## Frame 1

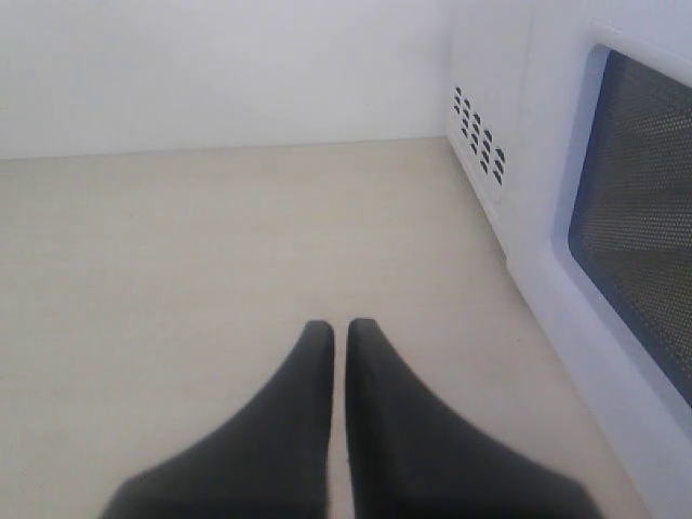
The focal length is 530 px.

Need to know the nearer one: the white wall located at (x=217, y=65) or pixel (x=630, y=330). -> pixel (x=630, y=330)
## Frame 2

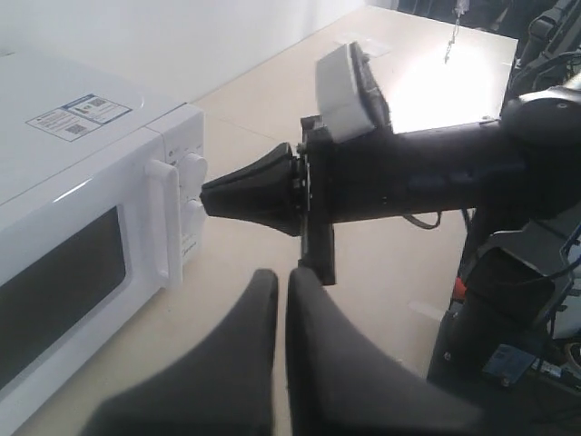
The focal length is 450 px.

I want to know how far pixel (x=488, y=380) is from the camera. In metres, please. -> around 0.549m
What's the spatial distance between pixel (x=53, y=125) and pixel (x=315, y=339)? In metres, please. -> around 0.457m
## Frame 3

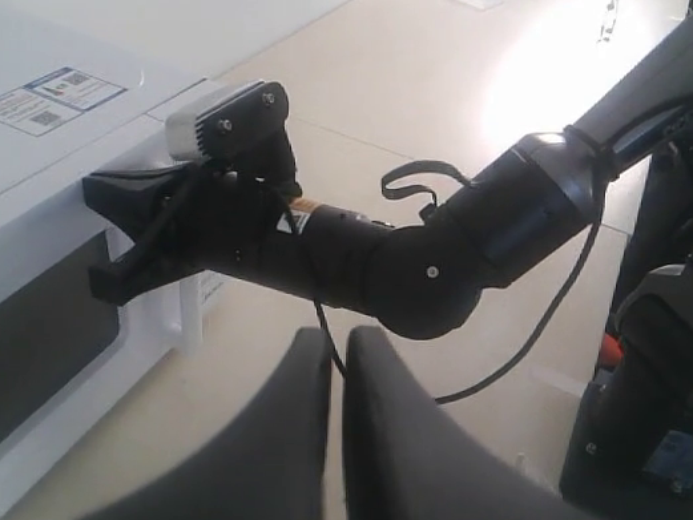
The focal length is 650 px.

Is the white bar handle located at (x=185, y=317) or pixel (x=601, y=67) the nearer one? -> the white bar handle located at (x=185, y=317)
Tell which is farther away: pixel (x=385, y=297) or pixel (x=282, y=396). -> pixel (x=385, y=297)
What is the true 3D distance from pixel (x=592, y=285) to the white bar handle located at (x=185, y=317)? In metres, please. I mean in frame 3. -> around 0.470m
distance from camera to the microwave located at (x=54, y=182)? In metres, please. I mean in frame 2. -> around 0.385m
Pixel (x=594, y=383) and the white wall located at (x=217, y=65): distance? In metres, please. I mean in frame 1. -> around 0.467m
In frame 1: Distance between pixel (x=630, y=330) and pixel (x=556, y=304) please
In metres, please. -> around 0.069m
